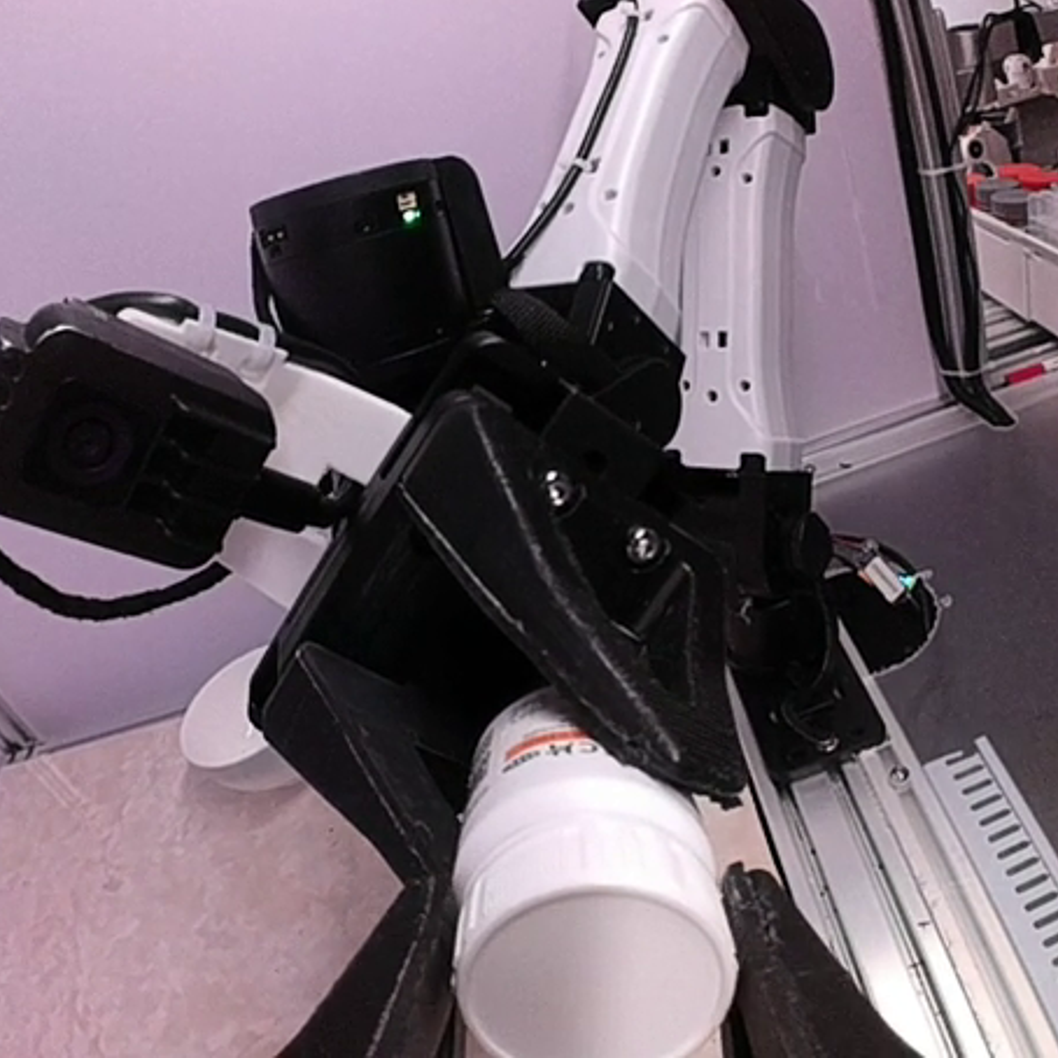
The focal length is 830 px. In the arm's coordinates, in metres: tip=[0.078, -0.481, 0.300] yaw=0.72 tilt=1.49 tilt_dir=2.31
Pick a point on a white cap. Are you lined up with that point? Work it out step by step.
White cap: pixel (593, 930)
Where the gripper would land, going straight down: (588, 907)
Error right in the image ~ 0.007 m
Error up in the image ~ -0.016 m
Image right, in the arm's axes = (cos(yaw), sin(yaw)) = (cos(0.72), sin(0.72)) = (0.752, 0.659)
Image up, in the arm's axes = (-sin(yaw), cos(yaw)) = (-0.659, 0.752)
Move = error right * image right + error up * image up = 0.007 * (0.752, 0.659) + (-0.016) * (-0.659, 0.752) = (0.016, -0.007) m
New position = tip + move = (0.078, -0.481) + (0.016, -0.007) = (0.094, -0.488) m
Distance to move = sqrt(0.016**2 + (-0.007)**2) = 0.017 m
Lined up (within 0.02 m)? 0.017 < 0.02, so yes
